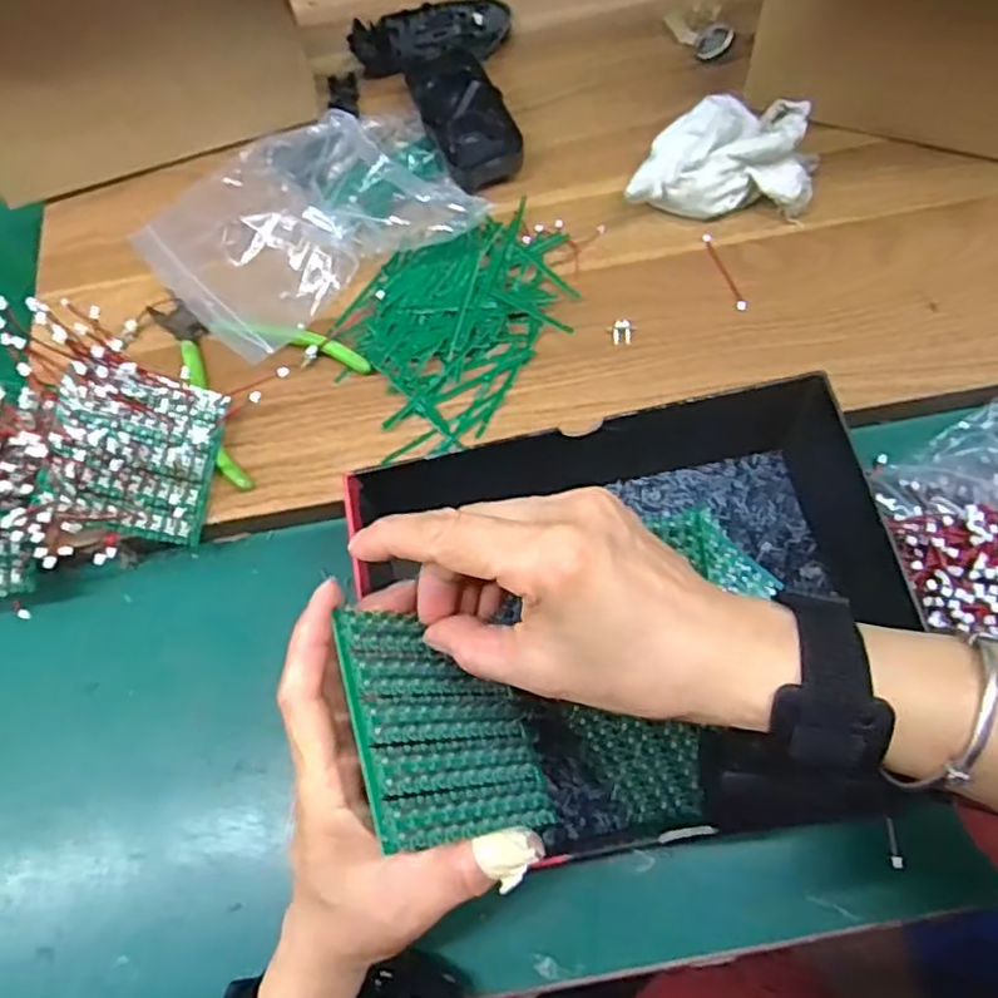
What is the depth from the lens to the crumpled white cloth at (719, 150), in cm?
47.1
